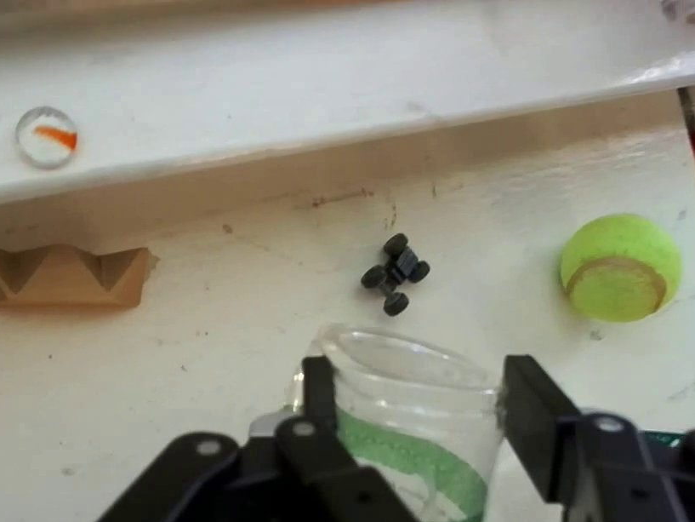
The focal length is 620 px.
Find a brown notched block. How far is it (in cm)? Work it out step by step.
Pixel: (53, 275)
Edges: (56, 304), (57, 244)
Size in pixels = √((57 - 56)² + (304 - 244)²) = 60 px
True size ≈ 2.3 cm
Depth = focal length × true size / size in pixels = 620 × 2.3 / 60 = 23.8 cm
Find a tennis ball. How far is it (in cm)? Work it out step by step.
Pixel: (620, 266)
Edges: (620, 215), (620, 321)
Size in pixels = 321 - 215 = 106 px
True size ≈ 5.9 cm
Depth = focal length × true size / size in pixels = 620 × 5.9 / 106 = 34.5 cm
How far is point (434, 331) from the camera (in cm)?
33.9
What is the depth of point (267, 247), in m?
0.300
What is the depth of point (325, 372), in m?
0.153
